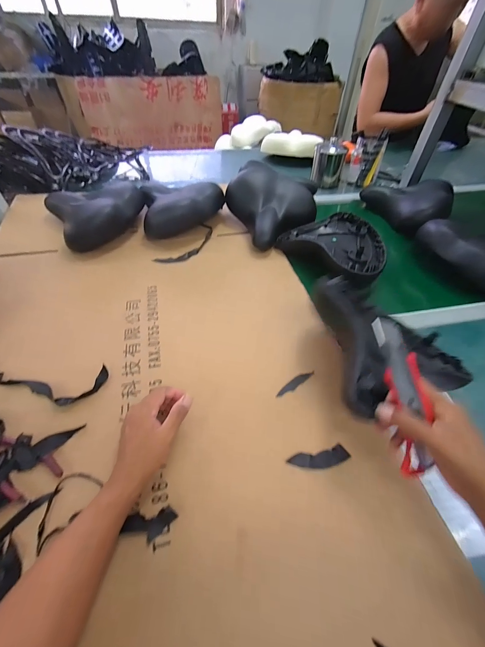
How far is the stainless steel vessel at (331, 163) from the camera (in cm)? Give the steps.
Edge pixels: (335, 137), (320, 189)
Actual span parallel to the image plane ≈ 18.7 cm
Apparent span = sqrt((335 - 320)^2 + (189 - 137)^2) = 54 px
Focal length ≈ 270 px
Distance = focal length * actual span / apparent span = 270 * 18.7 / 54 = 93.5 cm
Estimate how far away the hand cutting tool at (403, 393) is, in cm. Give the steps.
Edge pixels: (391, 319), (424, 473)
Actual span parallel to the image plane ≈ 16.7 cm
Apparent span = sqrt((424 - 391)^2 + (473 - 319)^2) = 157 px
Distance = focal length * actual span / apparent span = 270 * 16.7 / 157 = 28.7 cm
